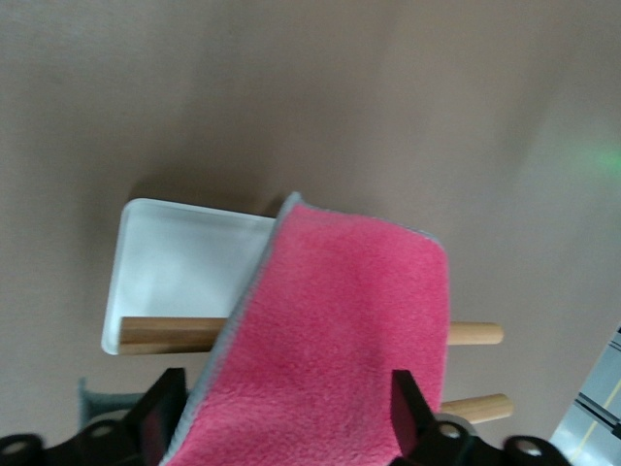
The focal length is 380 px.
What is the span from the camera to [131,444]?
10.0cm

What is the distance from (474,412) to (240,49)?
26.4 centimetres

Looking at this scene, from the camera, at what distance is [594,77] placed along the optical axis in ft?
1.201

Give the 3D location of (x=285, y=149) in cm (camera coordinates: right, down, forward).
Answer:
(-1.9, -5.9, 25.3)

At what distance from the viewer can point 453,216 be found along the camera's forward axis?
13.74 inches

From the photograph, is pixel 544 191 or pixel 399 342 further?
pixel 544 191

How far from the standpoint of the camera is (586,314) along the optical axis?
553mm

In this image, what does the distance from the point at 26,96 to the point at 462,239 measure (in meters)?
0.347

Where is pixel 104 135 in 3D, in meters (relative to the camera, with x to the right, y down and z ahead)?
(-0.114, -0.056, 0.204)

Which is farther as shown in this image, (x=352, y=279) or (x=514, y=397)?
(x=514, y=397)

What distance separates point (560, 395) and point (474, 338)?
0.522 metres

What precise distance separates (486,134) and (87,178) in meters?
0.309

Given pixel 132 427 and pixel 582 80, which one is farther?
pixel 582 80

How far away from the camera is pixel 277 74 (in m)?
0.233

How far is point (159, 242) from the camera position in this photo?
0.234 metres

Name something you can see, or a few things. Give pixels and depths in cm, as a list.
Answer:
- white tray (183, 262): 24.5 cm
- cloth (330, 330): 17.0 cm

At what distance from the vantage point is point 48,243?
210 millimetres

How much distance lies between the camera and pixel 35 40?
17.7 cm
